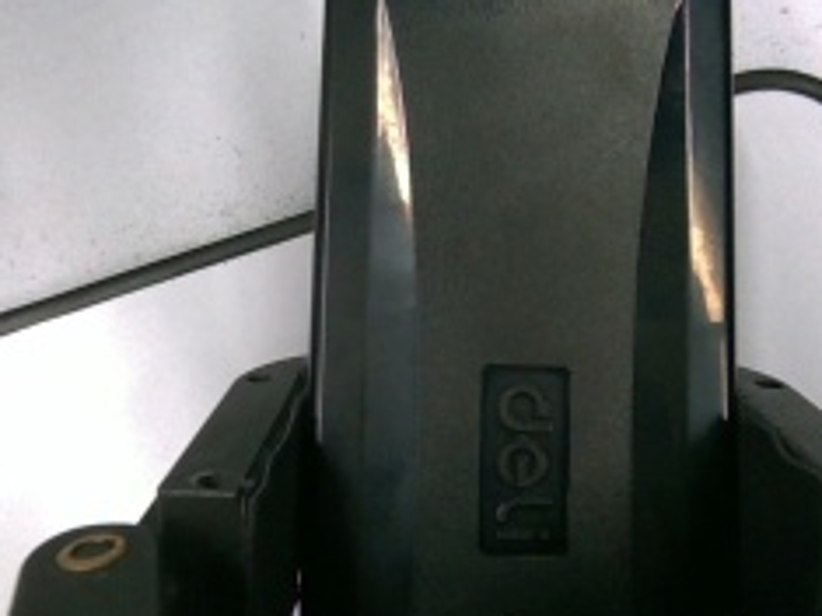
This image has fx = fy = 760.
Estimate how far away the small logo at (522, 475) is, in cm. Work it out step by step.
Physical span ≈ 1.8 cm
Opposite edges: (522, 369), (522, 551)
Span in the image = 551 - 369 = 182 px
Distance from the camera = focal length * physical span / span in the image = 760 * 1.8 / 182 = 7.5 cm
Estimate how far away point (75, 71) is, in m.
0.121
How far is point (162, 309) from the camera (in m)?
0.114
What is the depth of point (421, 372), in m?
0.078
